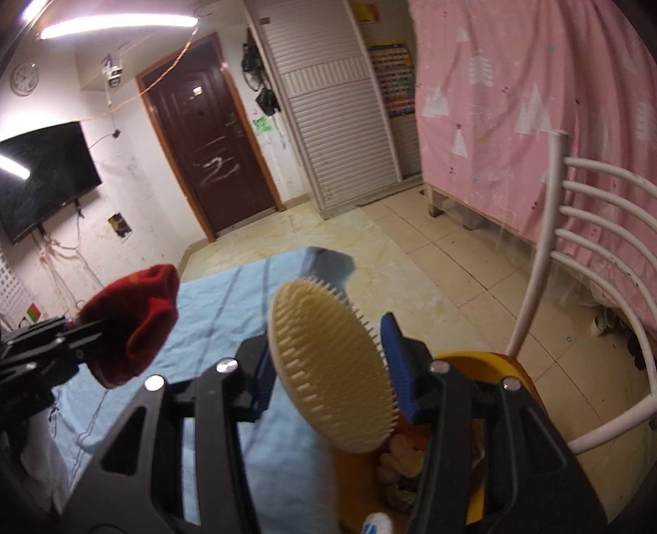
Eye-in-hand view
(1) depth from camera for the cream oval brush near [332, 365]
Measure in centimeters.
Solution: It's about 8.4 centimeters away.
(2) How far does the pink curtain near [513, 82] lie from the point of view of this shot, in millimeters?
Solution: Approximately 662 millimeters.
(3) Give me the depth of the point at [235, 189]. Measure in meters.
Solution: Maybe 2.398 meters.
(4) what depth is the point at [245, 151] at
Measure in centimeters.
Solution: The depth is 223.8 centimeters.
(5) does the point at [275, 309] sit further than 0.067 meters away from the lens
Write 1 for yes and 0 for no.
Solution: 1
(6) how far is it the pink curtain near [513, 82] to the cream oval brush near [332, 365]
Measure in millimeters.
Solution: approx 1239 millimeters
